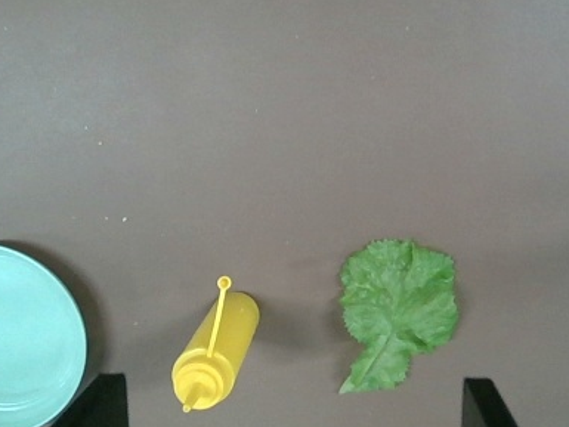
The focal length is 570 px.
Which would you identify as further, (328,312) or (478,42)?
(328,312)

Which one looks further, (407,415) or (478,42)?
(407,415)

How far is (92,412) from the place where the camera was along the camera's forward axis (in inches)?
5.36

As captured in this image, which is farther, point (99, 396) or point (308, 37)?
point (308, 37)

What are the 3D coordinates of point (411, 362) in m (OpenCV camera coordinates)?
(0.129, 0.150, 0.574)

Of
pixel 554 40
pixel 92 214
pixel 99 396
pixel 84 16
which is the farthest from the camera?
pixel 92 214

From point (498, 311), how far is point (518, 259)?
0.055 meters

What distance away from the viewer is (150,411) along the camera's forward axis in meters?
0.614

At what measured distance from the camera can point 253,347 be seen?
0.590m

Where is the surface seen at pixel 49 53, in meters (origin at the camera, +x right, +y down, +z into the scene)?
(-0.222, -0.152, 0.556)

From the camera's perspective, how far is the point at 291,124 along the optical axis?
1.784 ft

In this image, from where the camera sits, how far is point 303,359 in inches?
23.09

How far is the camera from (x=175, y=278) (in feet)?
1.917

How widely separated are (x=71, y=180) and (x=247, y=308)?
212 mm

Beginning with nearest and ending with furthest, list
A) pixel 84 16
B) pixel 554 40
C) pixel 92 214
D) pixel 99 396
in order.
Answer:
pixel 99 396 < pixel 554 40 < pixel 84 16 < pixel 92 214

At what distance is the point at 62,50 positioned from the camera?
1.818ft

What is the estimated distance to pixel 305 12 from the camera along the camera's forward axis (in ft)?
1.716

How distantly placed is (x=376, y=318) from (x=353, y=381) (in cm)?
7.1

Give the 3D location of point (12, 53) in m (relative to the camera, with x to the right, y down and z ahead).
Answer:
(-0.258, -0.153, 0.560)

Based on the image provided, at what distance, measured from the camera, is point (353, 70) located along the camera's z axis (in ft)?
1.733

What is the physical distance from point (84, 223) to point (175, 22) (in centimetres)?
21.5

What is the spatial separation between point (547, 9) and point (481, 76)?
86 mm

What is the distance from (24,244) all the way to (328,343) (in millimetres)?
319
